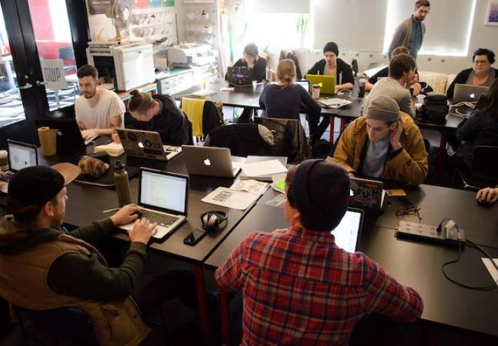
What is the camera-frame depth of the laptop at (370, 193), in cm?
202.9
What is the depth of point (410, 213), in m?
2.094
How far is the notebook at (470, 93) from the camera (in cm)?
416.0
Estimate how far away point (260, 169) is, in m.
2.586
